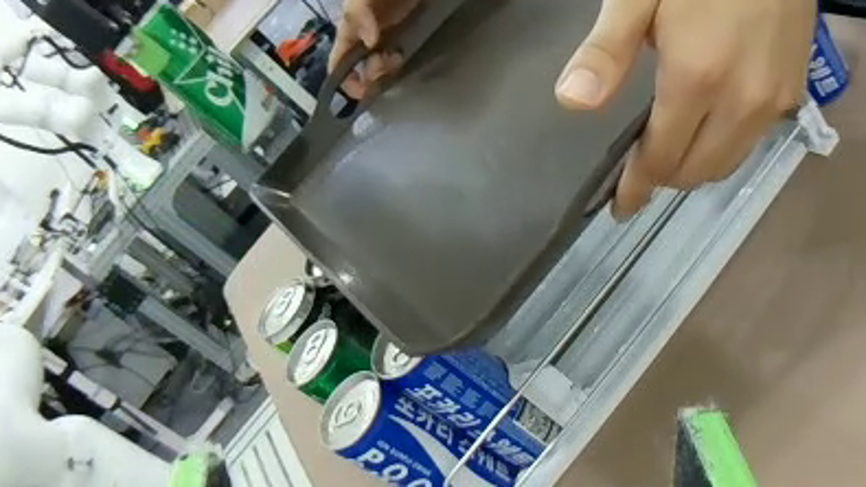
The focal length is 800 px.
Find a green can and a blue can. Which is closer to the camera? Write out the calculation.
Green can: at (323, 358), depth: about 50.8 cm
Blue can: at (362, 428), depth: about 43.7 cm
Depths: 43.7 < 50.8
Closer to the camera: blue can
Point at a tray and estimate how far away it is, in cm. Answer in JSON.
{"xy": [446, 194], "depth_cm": 50.1}
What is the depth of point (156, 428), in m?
2.749
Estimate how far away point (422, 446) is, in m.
0.458
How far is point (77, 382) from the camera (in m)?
2.608
